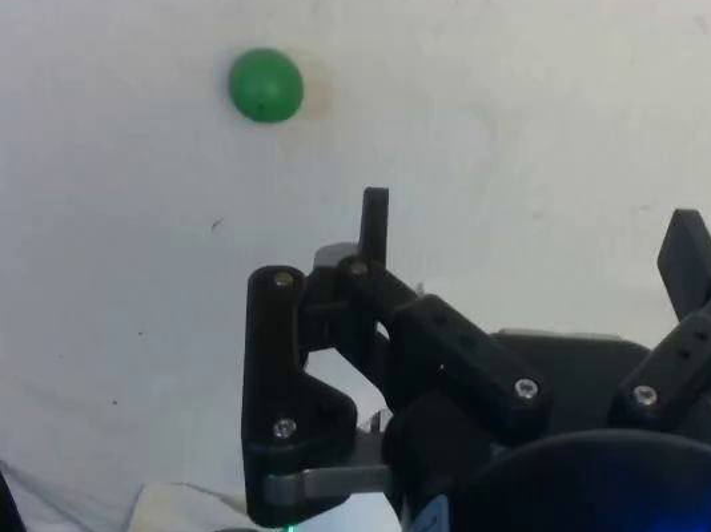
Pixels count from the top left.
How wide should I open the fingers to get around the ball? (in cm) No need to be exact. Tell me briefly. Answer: 4 cm, roughly.
